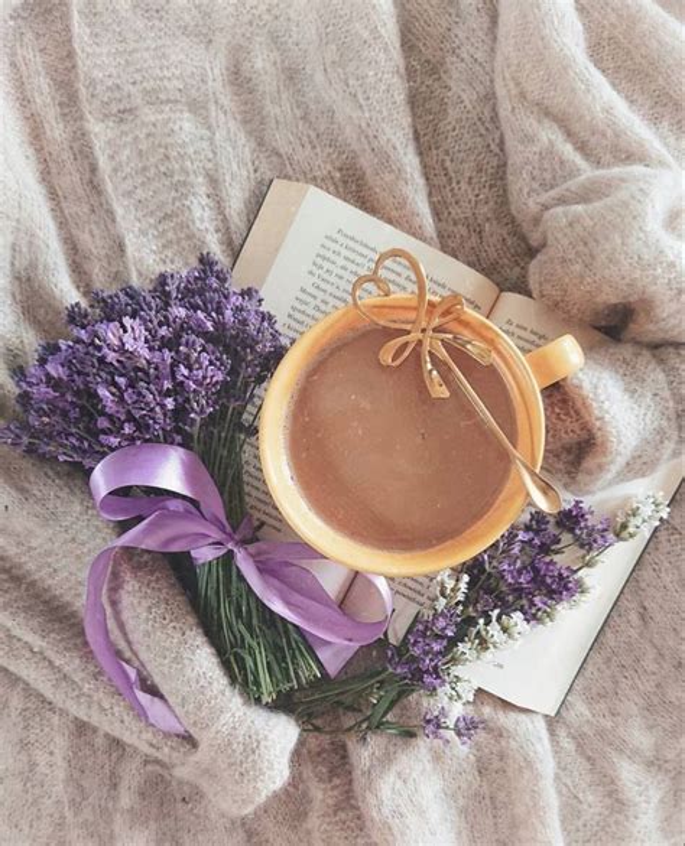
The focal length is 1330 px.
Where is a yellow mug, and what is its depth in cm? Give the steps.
Position in the image: (510, 494)
Opposite edges: (270, 491), (583, 361)
Apparent span = √((583 - 270)² + (491 - 361)²) = 339 px
Physical span ≈ 14.3 cm
Distance from the camera = focal length × physical span / apparent span = 1330 × 14.3 / 339 = 56.1 cm
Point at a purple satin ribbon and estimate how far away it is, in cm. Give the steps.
Position in the image: (205, 547)
Opposite edges: (93, 498), (359, 646)
Apparent span = √((359 - 93)² + (646 - 498)²) = 304 px
Physical span ≈ 13.5 cm
Distance from the camera = focal length × physical span / apparent span = 1330 × 13.5 / 304 = 59.1 cm
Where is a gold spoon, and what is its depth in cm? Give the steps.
Position in the image: (520, 464)
Opposite edges: (429, 342), (555, 513)
Apparent span = √((555 - 429)² + (513 - 342)²) = 212 px
Physical span ≈ 8.6 cm
Distance from the camera = focal length × physical span / apparent span = 1330 × 8.6 / 212 = 54.0 cm
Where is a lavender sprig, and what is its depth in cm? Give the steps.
Position in the image: (477, 622)
Opposite edges: (312, 729), (656, 498)
Apparent span = √((656 - 312)² + (729 - 498)²) = 414 px
Physical span ≈ 18.8 cm
Distance from the camera = focal length × physical span / apparent span = 1330 × 18.8 / 414 = 60.4 cm
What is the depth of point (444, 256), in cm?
65.4
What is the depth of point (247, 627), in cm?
60.7
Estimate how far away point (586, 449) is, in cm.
61.7
